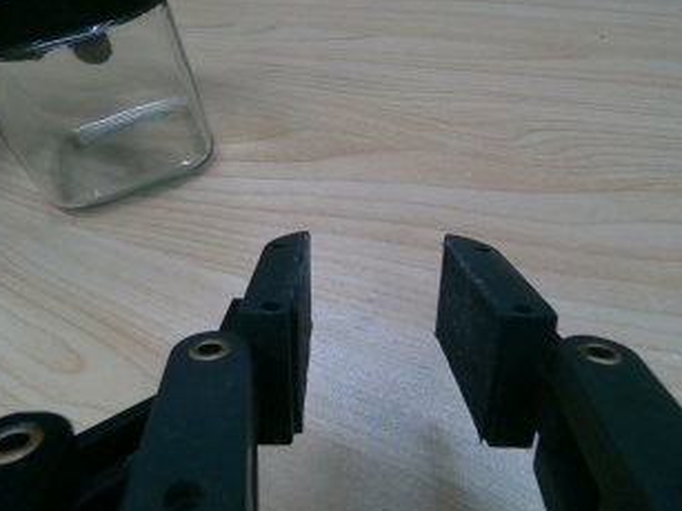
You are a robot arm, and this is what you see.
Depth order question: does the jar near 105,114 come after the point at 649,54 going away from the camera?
No
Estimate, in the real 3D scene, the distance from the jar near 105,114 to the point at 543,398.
Measured in 3D, the distance from the jar near 105,114 to the point at 543,398 is 17.8 cm.
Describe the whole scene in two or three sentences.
A black two-fingered gripper reaches in from the bottom of the view, with its fingers open over a pale surface with a wood-grain pattern. A clear container with a dark top stands at the upper left, partly cut off by the edge of the photo. There is nothing between the gripper's fingers.
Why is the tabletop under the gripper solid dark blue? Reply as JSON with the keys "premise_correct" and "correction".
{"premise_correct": false, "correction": "The tabletop is not dark blue; it is a pale beige with a wood-grain pattern."}
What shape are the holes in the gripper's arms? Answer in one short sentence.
The holes are round.
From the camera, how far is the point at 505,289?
The point at 505,289 has a depth from the camera of 7.9 cm.
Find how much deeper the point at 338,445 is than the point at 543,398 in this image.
The range offset of the point at 338,445 beyond the point at 543,398 is 5.3 cm.
